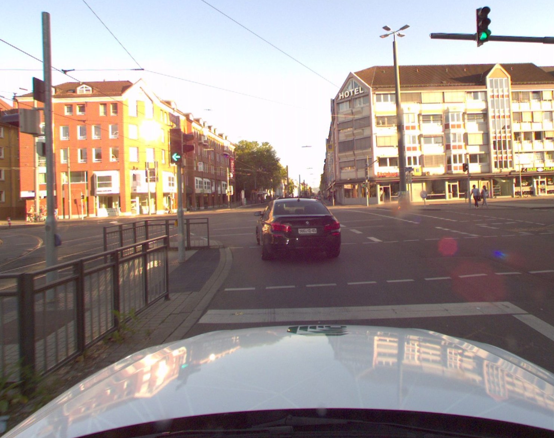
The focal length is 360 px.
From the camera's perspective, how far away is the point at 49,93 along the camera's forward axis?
6039mm

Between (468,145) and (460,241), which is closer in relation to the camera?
(460,241)

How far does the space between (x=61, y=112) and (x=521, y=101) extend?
65994 mm

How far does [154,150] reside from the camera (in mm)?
55995

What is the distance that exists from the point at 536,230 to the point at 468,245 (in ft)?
15.7

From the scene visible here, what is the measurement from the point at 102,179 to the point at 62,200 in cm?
649

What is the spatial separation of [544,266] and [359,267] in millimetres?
3605

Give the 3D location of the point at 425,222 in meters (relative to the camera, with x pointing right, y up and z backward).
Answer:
(7.20, -0.15, -16.91)

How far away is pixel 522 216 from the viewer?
17158mm

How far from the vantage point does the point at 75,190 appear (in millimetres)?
53570

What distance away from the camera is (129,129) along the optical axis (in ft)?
187

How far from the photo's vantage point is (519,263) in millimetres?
7109

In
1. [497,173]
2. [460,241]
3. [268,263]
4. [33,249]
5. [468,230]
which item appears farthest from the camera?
[497,173]

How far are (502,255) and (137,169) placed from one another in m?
53.6

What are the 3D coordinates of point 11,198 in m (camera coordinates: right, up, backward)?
(-41.32, 3.51, -61.52)

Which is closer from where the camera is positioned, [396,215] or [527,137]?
[396,215]

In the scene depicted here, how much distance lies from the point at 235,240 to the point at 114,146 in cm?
4682

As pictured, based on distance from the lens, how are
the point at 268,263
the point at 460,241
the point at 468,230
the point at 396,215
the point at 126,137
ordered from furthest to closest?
the point at 126,137, the point at 396,215, the point at 468,230, the point at 460,241, the point at 268,263

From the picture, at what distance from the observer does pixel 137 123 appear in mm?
54184

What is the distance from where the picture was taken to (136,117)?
5413cm

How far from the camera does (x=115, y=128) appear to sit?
184 feet

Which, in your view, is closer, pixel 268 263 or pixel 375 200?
pixel 268 263

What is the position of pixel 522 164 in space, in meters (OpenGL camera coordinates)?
(36.16, 7.78, -49.49)
